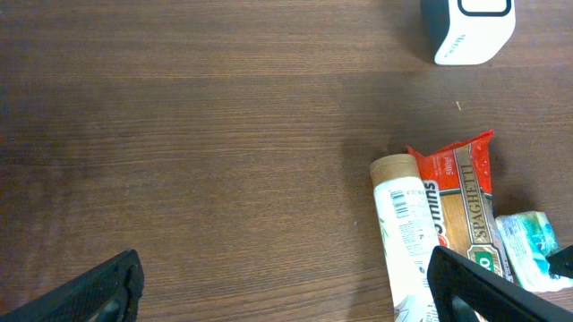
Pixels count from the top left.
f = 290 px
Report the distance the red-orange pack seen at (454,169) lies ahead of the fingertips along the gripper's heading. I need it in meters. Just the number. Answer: 0.190
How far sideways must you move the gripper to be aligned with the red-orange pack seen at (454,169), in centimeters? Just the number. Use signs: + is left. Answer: -16.9
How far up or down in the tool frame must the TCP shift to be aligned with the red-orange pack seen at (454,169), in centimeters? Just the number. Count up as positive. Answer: -6.4
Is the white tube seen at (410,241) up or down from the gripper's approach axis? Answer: down
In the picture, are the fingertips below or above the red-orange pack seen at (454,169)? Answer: below
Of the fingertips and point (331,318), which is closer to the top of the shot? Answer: the fingertips
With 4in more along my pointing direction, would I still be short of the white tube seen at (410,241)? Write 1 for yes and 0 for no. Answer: 1
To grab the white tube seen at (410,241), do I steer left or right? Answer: right
